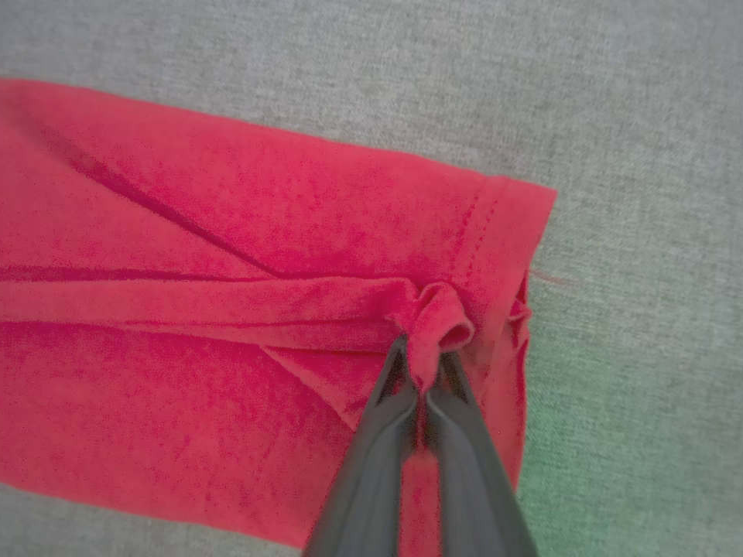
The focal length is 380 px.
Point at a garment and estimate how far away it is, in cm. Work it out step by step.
Position in the image: (183, 265)
Endpoints: (168, 518), (247, 124)
Span in the image = sqrt((247 - 168)^2 + (518 - 124)^2) = 402 px
Actual span: about 11.7 cm
Depth = focal length * actual span / span in the image = 380 * 11.7 / 402 = 11.1 cm
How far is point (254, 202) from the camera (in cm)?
11.0
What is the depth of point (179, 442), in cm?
10.8
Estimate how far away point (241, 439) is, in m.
0.108
